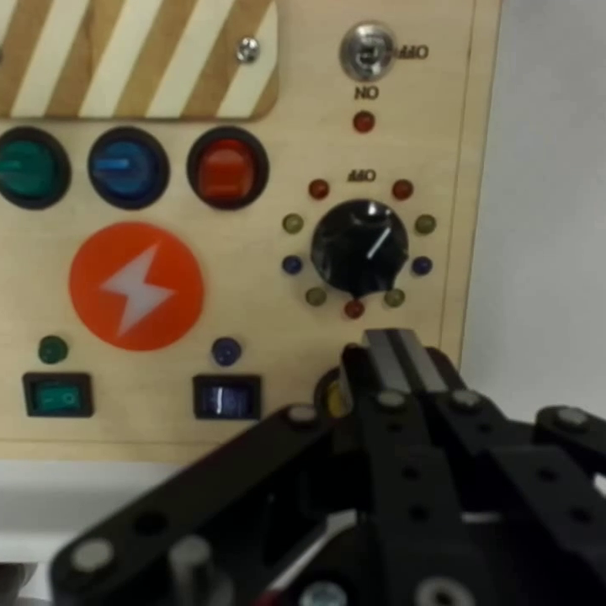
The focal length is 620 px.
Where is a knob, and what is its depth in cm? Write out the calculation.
Position in the image: (361, 234)
Edge pixels: (339, 289), (382, 203)
Size in the image = √((382 − 339)² + (289 − 203)²) = 96 px
Actual size ≈ 2.6 cm
Depth = focal length × actual size / size in the image = 620 × 2.6 / 96 = 16.8 cm
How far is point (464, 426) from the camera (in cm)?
12.1
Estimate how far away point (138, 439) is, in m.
0.197
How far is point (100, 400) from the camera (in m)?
0.194
